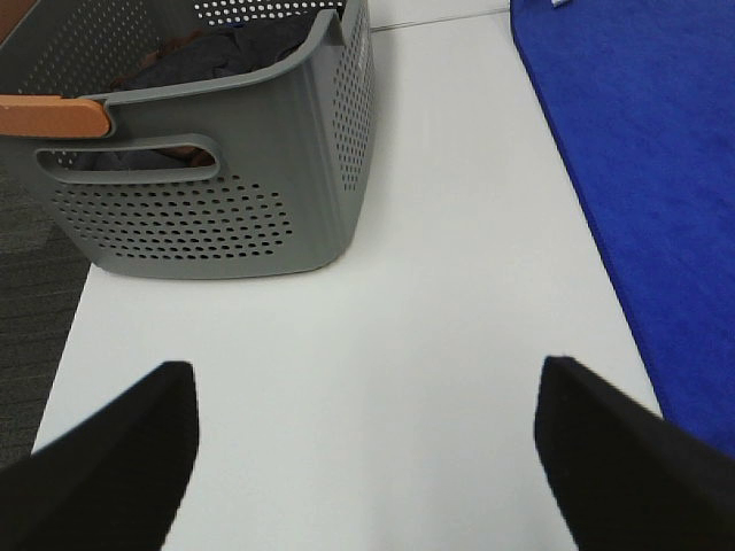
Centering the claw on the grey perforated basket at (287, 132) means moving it 4.4 cm left and 1.7 cm up.
